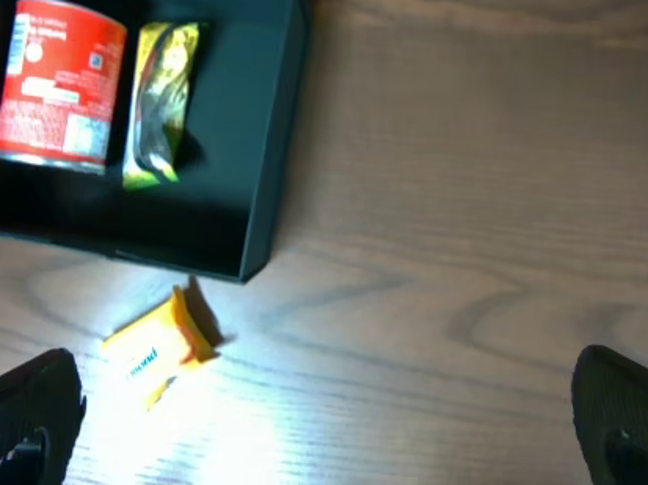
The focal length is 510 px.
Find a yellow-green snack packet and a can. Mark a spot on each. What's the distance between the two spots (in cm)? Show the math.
Yellow-green snack packet: at (168, 40), depth ~ 33.4 cm
Can: at (66, 40), depth ~ 31.1 cm
Offset in the image plane ~ 5.7 cm
Depth offset = 33.4 - 31.1 = 2.3 cm
Distance = sqrt(offset in the image plane**2 + depth offset**2) = sqrt(5.7**2 + 2.3**2) = 6.1 cm
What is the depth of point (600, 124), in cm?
35.7
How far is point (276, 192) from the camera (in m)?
0.356
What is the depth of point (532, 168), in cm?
36.0
